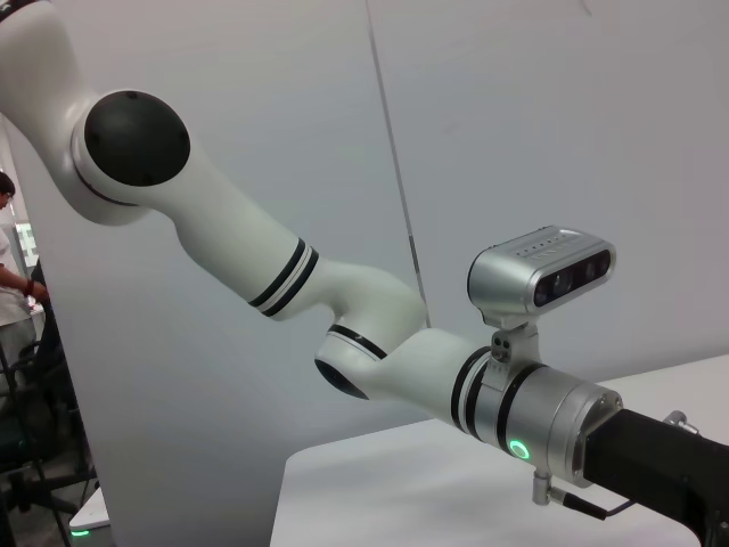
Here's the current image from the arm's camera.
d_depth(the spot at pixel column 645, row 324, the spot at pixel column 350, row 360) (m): 0.318
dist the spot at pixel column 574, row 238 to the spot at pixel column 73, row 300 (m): 0.578
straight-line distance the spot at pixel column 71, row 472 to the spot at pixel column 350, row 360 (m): 1.857
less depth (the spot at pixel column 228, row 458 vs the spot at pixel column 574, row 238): spot at pixel column 574, row 238
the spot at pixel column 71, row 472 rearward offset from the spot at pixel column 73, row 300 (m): 1.293
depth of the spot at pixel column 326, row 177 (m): 0.792
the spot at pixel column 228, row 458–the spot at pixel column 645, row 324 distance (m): 0.528
